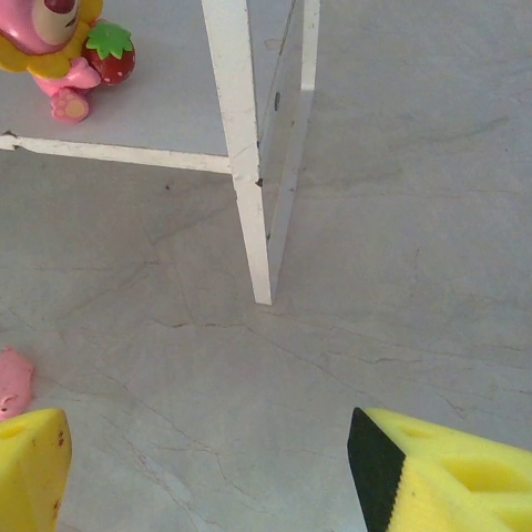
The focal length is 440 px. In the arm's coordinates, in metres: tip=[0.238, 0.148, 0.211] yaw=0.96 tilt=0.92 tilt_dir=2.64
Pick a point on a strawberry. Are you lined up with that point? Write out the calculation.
Strawberry: pixel (109, 50)
Going straight down, the gripper lands at: (252, 462)
Offset right in the image ≈ -0.039 m
Offset up in the image ≈ 0.138 m
Image right, in the arm's axes = (cos(yaw), sin(yaw)) = (cos(0.96), sin(0.96)) = (0.574, 0.819)
Image up, in the arm's axes = (-sin(yaw), cos(yaw)) = (-0.819, 0.574)
Move = offset right × image right + offset up × image up = -0.039 × (0.574, 0.819) + 0.138 × (-0.819, 0.574) = (-0.135, 0.047) m
New position = tip + move = (0.238, 0.148) + (-0.135, 0.047) = (0.103, 0.195) m
Distance to move = √((-0.135)² + 0.047²) = 0.143 m
Lined up (within 0.02 m)? 0.143 ≥ 0.02, so no
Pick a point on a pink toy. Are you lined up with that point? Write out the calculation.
Pink toy: pixel (4, 392)
Going straight down, the gripper lands at: (252, 462)
Offset right in the image ≈ -0.162 m
Offset up in the image ≈ 0.042 m
Image right, in the arm's axes = (cos(yaw), sin(yaw)) = (cos(0.96), sin(0.96)) = (0.574, 0.819)
Image up, in the arm's axes = (-sin(yaw), cos(yaw)) = (-0.819, 0.574)
Move = offset right × image right + offset up × image up = -0.162 × (0.574, 0.819) + 0.042 × (-0.819, 0.574) = (-0.127, -0.109) m
New position = tip + move = (0.238, 0.148) + (-0.127, -0.109) = (0.111, 0.039) m
Distance to move = √((-0.127)² + (-0.109)²) = 0.167 m
Lined up (within 0.02 m)? 0.167 ≥ 0.02, so no
